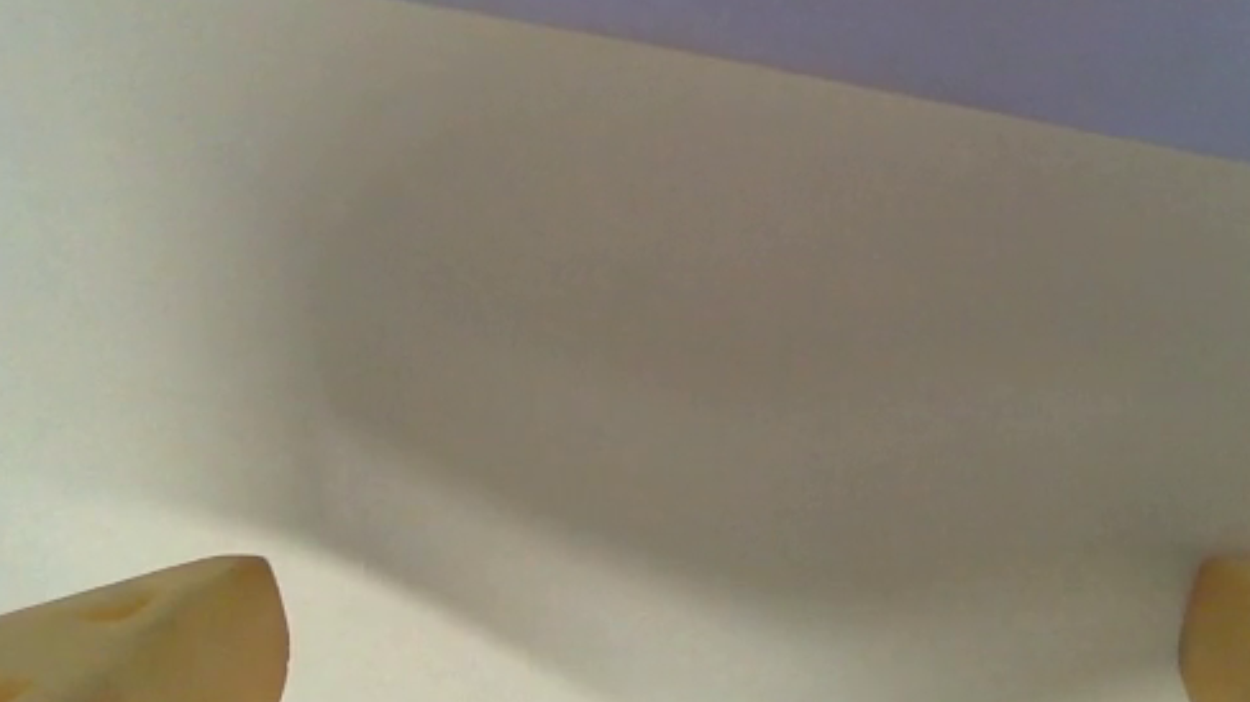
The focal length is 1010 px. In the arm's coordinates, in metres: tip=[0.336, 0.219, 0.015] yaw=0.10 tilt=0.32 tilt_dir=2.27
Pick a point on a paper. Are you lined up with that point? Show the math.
Paper: at (823, 416)
Spot straight below the gripper: (748, 574)
Error right in the picture ≈ 0.008 m
Error up in the picture ≈ 0.016 m
Picture right, in the arm's axes = (cos(yaw), sin(yaw)) = (cos(0.10), sin(0.10)) = (0.995, 0.100)
Picture up, in the arm's axes = (-sin(yaw), cos(yaw)) = (-0.100, 0.995)
Move = error right × picture right + error up × picture up = 0.008 × (0.995, 0.100) + 0.016 × (-0.100, 0.995) = (0.006, 0.017) m
New position = tip + move = (0.336, 0.219) + (0.006, 0.017) = (0.342, 0.236) m
Length of the move = √(0.006² + 0.017²) = 0.018 m
Lined up (within 0.02 m)? 0.018 < 0.02, so yes
